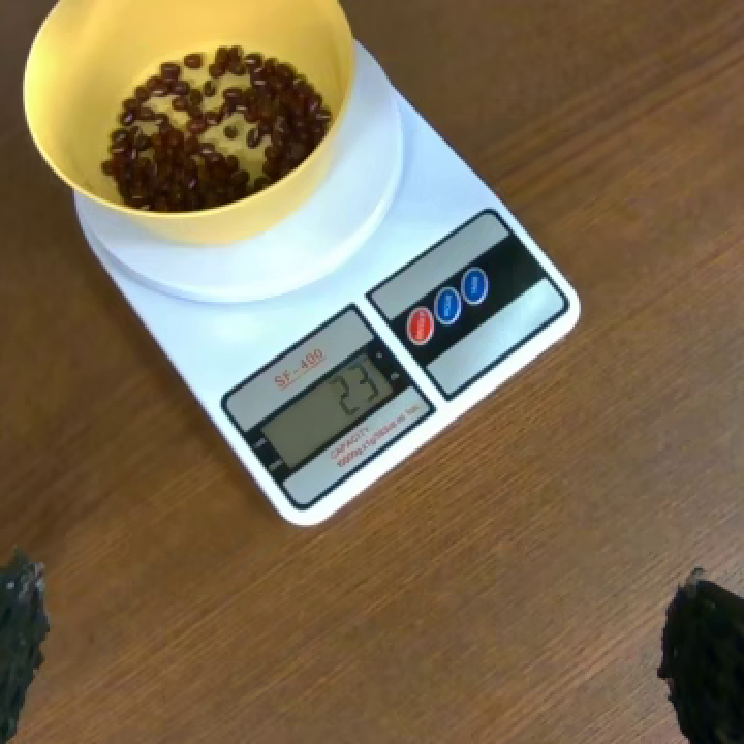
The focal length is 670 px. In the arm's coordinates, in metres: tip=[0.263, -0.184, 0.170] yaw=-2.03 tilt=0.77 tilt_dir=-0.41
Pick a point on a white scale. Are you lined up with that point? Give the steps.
White scale: at (344, 327)
Where the gripper would land if lowered straight down: (385, 600)
Gap right in the image ≈ -0.016 m
Gap up in the image ≈ 0.107 m
Image right, in the arm's axes = (cos(yaw), sin(yaw)) = (cos(-2.03), sin(-2.03)) = (-0.443, -0.896)
Image up, in the arm's axes = (-sin(yaw), cos(yaw)) = (0.896, -0.443)
Move = gap right × image right + gap up × image up = -0.016 × (-0.443, -0.896) + 0.107 × (0.896, -0.443) = (0.103, -0.033) m
Goal = tip + move = (0.263, -0.184) + (0.103, -0.033) = (0.366, -0.217) m
Length of the move = √(0.103² + (-0.033)²) = 0.108 m
Lined up (within 0.02 m)? 0.108 ≥ 0.02, so no
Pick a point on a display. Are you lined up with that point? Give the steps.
Display: at (352, 391)
Where the gripper would land if lowered straight down: (385, 600)
Gap right in the image ≈ -0.013 m
Gap up in the image ≈ 0.081 m
Image right, in the arm's axes = (cos(yaw), sin(yaw)) = (cos(-2.03), sin(-2.03)) = (-0.443, -0.896)
Image up, in the arm's axes = (-sin(yaw), cos(yaw)) = (0.896, -0.443)
Move = gap right × image right + gap up × image up = -0.013 × (-0.443, -0.896) + 0.081 × (0.896, -0.443) = (0.078, -0.024) m
Goal = tip + move = (0.263, -0.184) + (0.078, -0.024) = (0.341, -0.208) m
Length of the move = √(0.078² + (-0.024)²) = 0.082 m
Lined up (within 0.02 m)? 0.082 ≥ 0.02, so no
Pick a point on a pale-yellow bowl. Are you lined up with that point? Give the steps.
Pale-yellow bowl: at (104, 42)
Where the gripper would land if lowered straight down: (385, 600)
Gap right in the image ≈ -0.110 m
Gap up in the image ≈ 0.210 m
Image right, in the arm's axes = (cos(yaw), sin(yaw)) = (cos(-2.03), sin(-2.03)) = (-0.443, -0.896)
Image up, in the arm's axes = (-sin(yaw), cos(yaw)) = (0.896, -0.443)
Move = gap right × image right + gap up × image up = -0.110 × (-0.443, -0.896) + 0.210 × (0.896, -0.443) = (0.237, 0.006) m
Goal = tip + move = (0.263, -0.184) + (0.237, 0.006) = (0.500, -0.178) m
Length of the move = √(0.237² + 0.006²) = 0.237 m
Lined up (within 0.02 m)? 0.237 ≥ 0.02, so no
